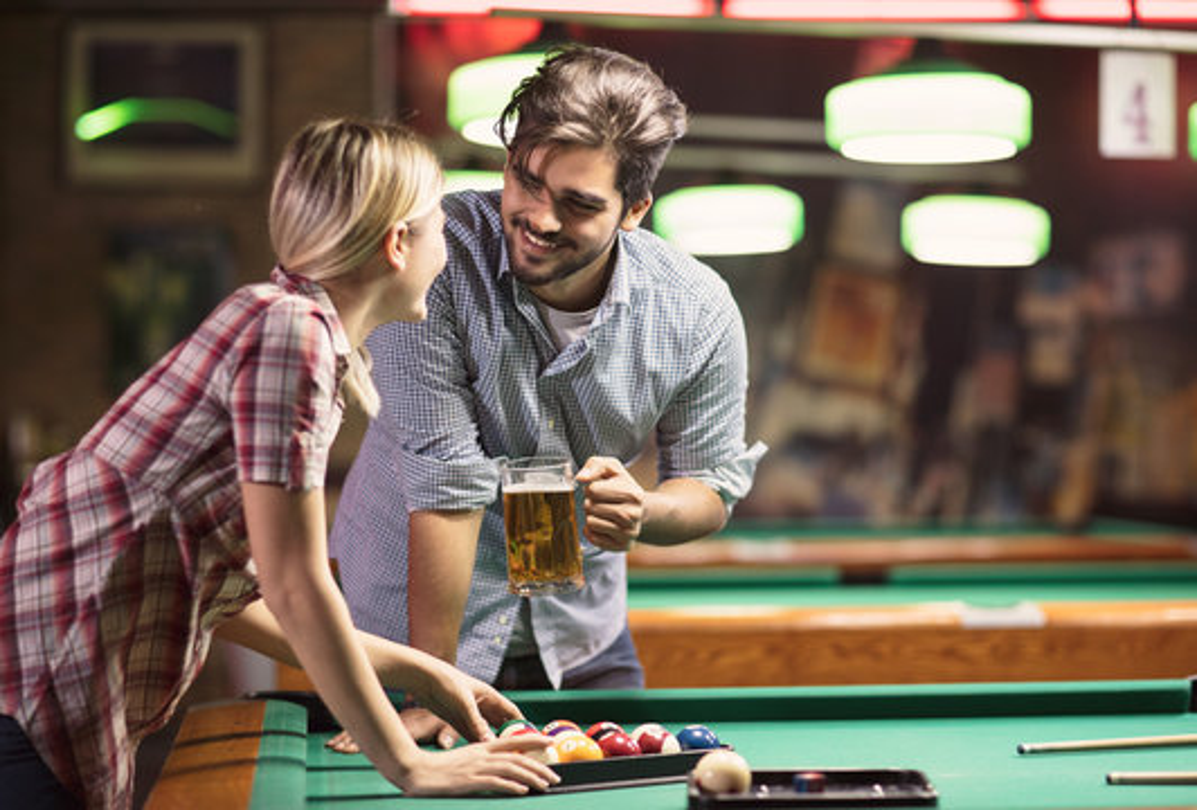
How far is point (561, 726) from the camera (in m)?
2.080
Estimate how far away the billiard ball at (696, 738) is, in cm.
201.1
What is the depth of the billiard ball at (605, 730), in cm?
205.3
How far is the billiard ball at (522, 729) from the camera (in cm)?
203.3
